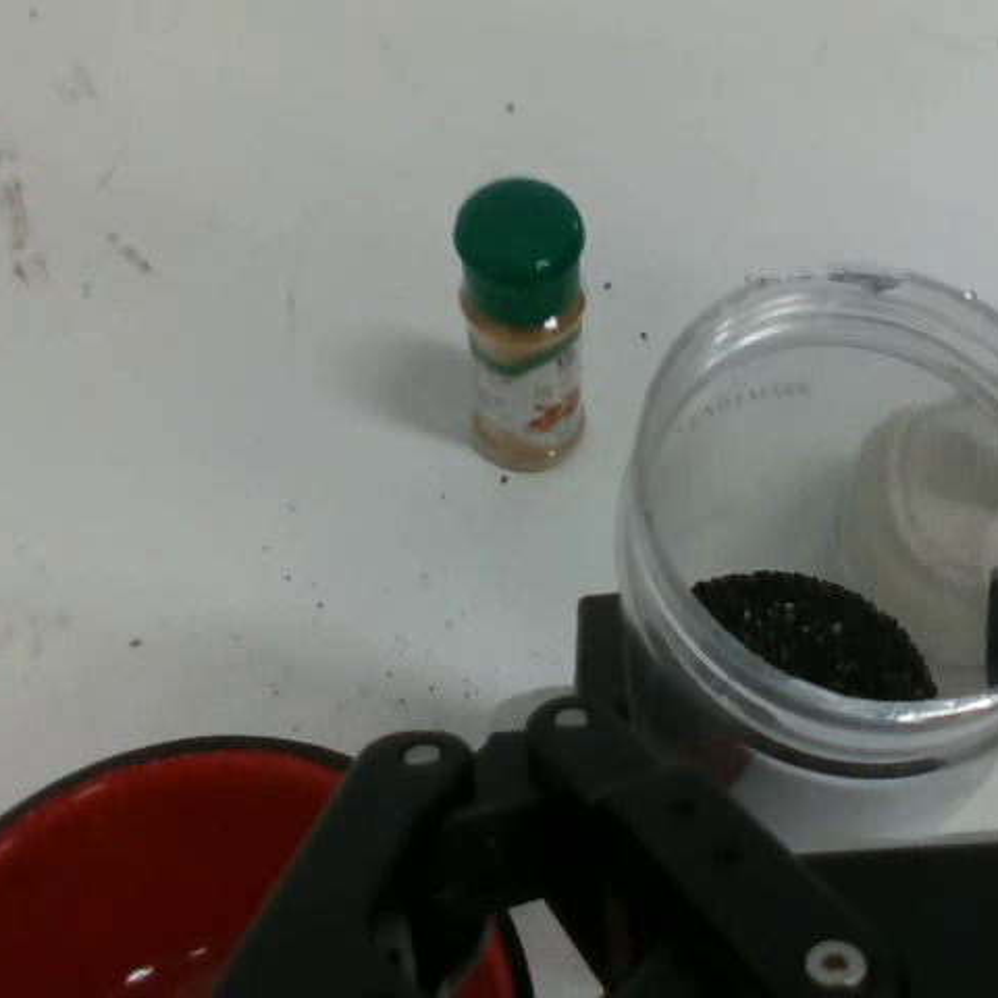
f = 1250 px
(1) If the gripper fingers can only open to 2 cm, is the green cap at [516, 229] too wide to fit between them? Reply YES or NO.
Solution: YES.
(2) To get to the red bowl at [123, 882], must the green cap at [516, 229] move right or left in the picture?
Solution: left
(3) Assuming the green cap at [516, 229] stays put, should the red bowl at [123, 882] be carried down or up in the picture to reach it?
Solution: up
